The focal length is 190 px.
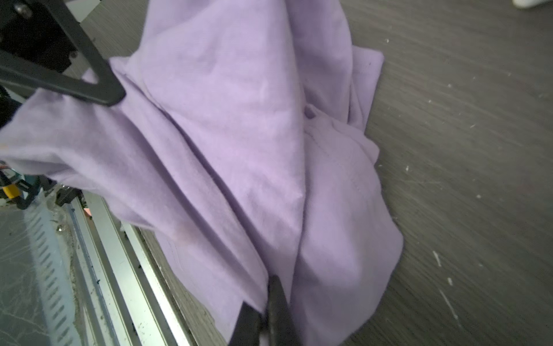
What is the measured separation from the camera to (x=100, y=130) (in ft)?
0.345

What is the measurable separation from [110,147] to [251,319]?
102 mm

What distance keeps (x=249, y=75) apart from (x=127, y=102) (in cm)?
8.1

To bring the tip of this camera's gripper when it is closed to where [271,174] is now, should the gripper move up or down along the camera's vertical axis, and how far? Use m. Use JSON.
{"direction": "up", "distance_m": 0.050}

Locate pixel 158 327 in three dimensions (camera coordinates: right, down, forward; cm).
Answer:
(-9.5, 12.8, 17.2)

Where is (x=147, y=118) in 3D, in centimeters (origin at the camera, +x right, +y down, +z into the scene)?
(-6.4, -2.8, 10.5)

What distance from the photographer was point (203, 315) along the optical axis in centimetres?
16.5

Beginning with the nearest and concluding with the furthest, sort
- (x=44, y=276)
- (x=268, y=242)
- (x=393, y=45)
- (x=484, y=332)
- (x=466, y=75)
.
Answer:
(x=268, y=242) < (x=484, y=332) < (x=466, y=75) < (x=393, y=45) < (x=44, y=276)

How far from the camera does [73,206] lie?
249 millimetres

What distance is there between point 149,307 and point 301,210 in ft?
0.594

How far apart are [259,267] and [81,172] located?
0.322ft

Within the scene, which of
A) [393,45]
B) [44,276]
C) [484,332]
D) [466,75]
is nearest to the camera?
[484,332]

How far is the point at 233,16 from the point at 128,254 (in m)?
0.230

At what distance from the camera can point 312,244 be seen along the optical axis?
0.329 ft

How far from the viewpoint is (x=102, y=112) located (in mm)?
111

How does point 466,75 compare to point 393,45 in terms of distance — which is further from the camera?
point 393,45

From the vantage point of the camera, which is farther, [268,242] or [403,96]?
[403,96]

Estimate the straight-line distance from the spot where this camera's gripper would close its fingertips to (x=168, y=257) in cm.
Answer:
12.0

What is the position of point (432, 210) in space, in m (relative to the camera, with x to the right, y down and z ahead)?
(0.119, 0.025, 0.139)

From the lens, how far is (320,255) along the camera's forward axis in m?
0.101

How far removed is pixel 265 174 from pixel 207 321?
0.143 m

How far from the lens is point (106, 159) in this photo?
9.7 cm

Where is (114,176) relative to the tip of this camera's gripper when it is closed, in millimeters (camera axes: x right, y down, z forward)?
(-73, -49, 0)

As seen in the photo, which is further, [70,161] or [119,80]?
[119,80]

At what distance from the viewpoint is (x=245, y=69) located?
79 millimetres

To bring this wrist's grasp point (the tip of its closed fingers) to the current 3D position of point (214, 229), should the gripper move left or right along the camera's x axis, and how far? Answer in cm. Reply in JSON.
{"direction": "left", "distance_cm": 2.2}

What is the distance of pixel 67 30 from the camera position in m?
0.135
